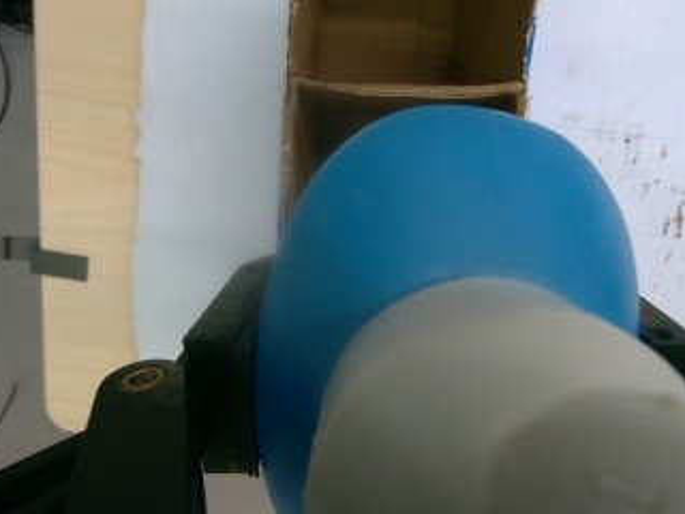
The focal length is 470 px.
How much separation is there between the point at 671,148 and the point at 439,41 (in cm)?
20.3

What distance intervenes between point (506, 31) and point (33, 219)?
1182 millimetres

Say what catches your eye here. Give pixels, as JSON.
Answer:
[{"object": "white cap", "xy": [536, 418]}]

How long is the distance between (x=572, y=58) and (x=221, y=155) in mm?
277

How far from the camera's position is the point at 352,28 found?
1.097 feet

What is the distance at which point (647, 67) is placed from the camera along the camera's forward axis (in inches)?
13.38

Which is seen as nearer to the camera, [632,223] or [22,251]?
[632,223]

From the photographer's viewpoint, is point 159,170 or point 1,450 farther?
point 1,450

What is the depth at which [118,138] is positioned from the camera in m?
0.38

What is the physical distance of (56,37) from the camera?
36.4 centimetres

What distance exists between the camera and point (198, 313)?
15.22 inches

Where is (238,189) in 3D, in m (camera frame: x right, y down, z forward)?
(-0.080, -0.053, 0.368)

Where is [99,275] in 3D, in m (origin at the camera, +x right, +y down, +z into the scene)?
(-0.201, 0.015, 0.396)

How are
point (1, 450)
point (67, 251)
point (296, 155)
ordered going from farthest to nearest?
1. point (1, 450)
2. point (67, 251)
3. point (296, 155)

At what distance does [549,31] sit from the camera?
1.105ft

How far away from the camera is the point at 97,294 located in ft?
1.31

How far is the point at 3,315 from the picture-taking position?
1140 millimetres

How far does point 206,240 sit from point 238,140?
0.08 m
